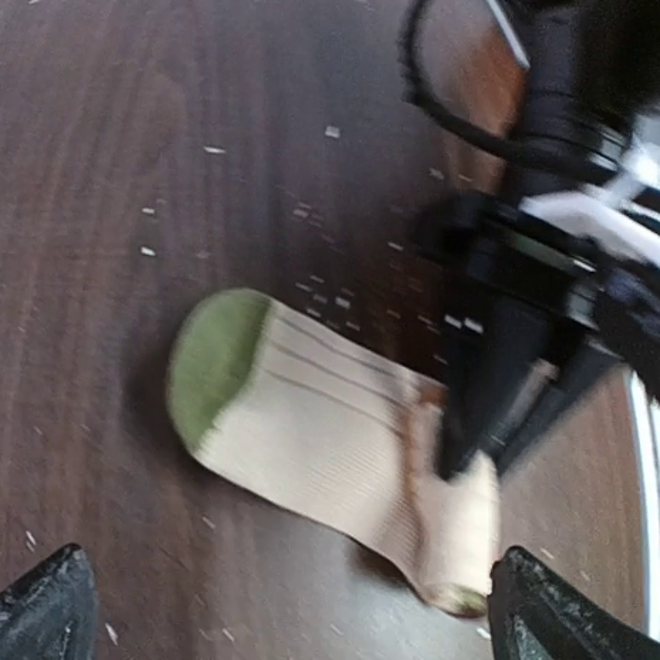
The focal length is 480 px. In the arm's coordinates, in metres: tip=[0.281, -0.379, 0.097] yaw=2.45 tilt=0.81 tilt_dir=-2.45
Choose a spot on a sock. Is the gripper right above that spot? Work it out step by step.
Sock: at (312, 421)
Spot straight below the gripper: (250, 548)
Error right in the image: about 0.024 m
Error up in the image: about 0.051 m
Image right, in the arm's axes = (cos(yaw), sin(yaw)) = (cos(2.45), sin(2.45)) = (-0.770, 0.638)
Image up, in the arm's axes = (-sin(yaw), cos(yaw)) = (-0.638, -0.770)
Move = error right * image right + error up * image up = 0.024 * (-0.770, 0.638) + 0.051 * (-0.638, -0.770) = (-0.051, -0.024) m
Goal = tip + move = (0.281, -0.379) + (-0.051, -0.024) = (0.230, -0.403) m
Length of the move = sqrt((-0.051)^2 + (-0.024)^2) = 0.056 m
Lined up (within 0.02 m)? 0.056 >= 0.02, so no
